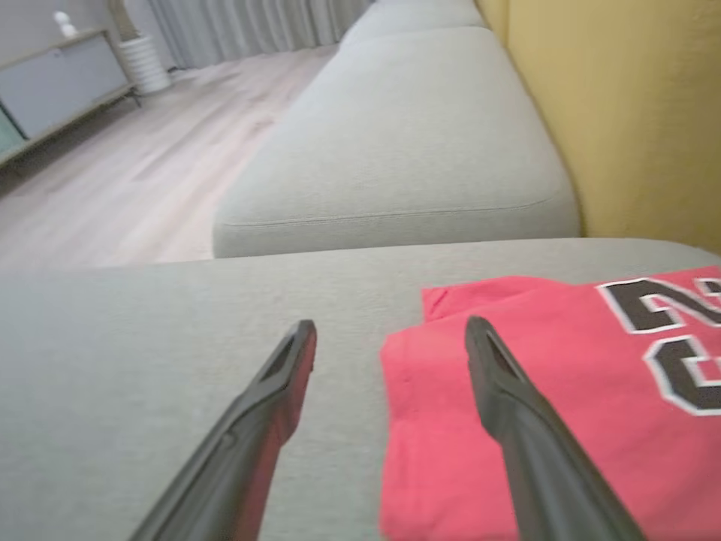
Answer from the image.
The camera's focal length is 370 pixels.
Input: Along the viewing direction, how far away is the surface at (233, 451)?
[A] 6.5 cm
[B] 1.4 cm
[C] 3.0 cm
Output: A
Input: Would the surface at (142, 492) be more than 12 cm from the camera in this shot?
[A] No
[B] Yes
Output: B
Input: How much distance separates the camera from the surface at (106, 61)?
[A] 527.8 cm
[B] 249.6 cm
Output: B
